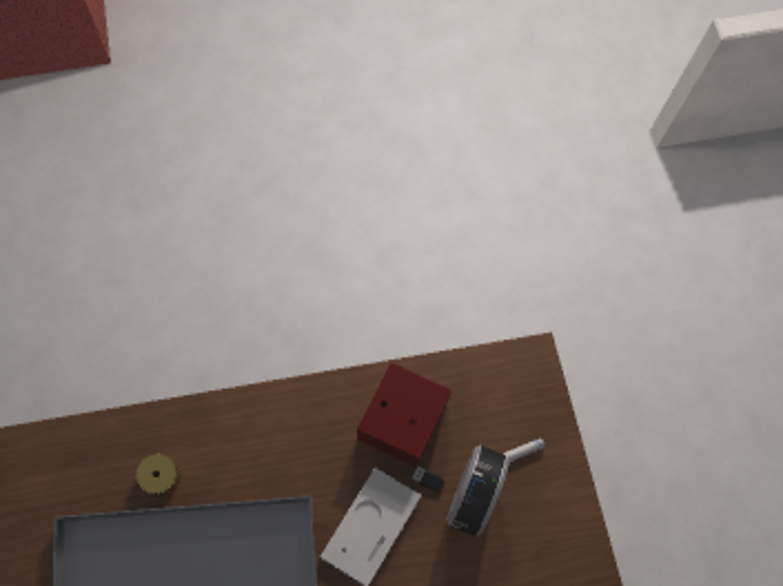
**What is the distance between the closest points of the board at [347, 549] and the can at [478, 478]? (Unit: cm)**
3.1 centimetres.

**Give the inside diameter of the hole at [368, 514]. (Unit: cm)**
2.8 centimetres.

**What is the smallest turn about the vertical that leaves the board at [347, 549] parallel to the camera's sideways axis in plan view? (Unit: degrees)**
59°.

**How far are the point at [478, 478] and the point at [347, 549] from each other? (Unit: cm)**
15.4 centimetres.

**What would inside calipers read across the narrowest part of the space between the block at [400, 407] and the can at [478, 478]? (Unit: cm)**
4.4 centimetres.

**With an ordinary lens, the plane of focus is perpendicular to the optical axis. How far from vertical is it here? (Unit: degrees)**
66°.

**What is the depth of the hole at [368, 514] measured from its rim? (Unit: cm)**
0.3 centimetres.

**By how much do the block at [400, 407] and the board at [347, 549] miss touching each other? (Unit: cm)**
2.1 centimetres.

